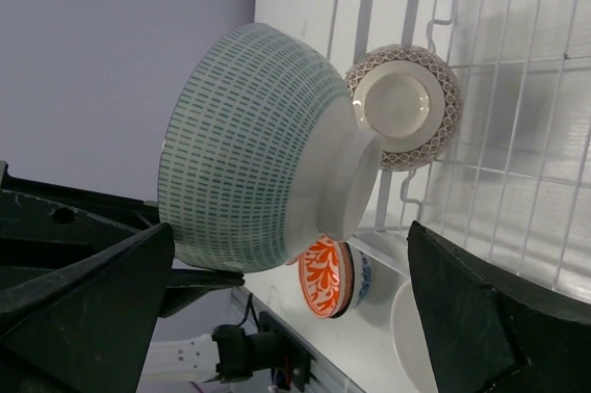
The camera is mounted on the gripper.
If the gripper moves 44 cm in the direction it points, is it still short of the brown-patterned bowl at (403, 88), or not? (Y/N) N.
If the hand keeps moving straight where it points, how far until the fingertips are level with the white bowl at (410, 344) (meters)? Roughly 0.052 m.
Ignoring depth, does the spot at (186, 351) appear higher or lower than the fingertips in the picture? Lower.
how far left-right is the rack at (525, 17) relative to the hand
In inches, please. 7.7 in right.
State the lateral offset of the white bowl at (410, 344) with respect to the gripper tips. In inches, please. 4.3 in right.
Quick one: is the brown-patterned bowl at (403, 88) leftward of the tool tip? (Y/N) N.
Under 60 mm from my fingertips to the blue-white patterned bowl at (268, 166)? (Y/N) Y.
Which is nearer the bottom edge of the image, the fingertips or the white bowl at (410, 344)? The white bowl at (410, 344).
